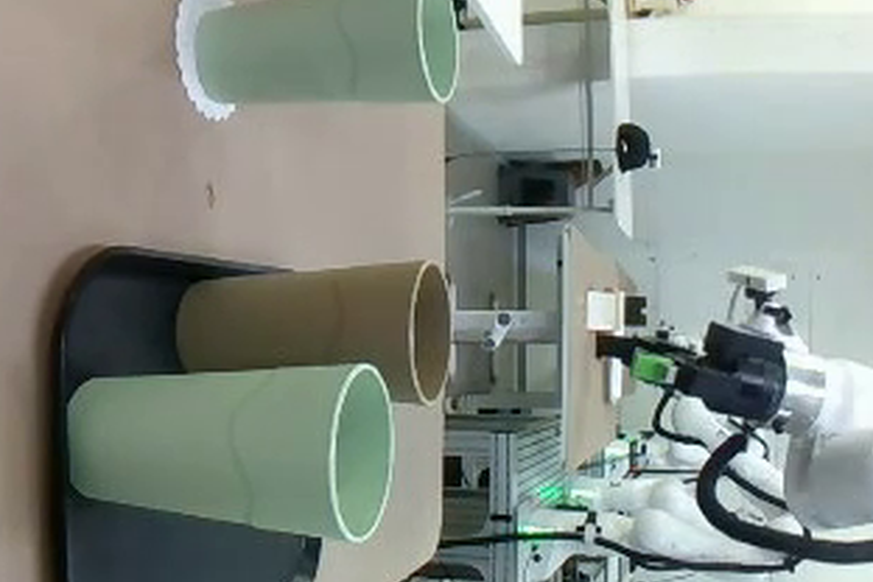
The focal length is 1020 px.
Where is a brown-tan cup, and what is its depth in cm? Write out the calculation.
Location: (353, 314)
Edge pixels: (177, 334), (449, 334)
Size in the image = 449 - 177 = 272 px
True size: about 16.4 cm
Distance = focal length * true size / size in the image = 1020 * 16.4 / 272 = 61.5 cm
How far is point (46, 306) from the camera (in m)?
0.485
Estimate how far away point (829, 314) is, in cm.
465.8
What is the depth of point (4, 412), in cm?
46.1
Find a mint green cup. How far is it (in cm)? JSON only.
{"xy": [284, 451], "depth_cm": 43.6}
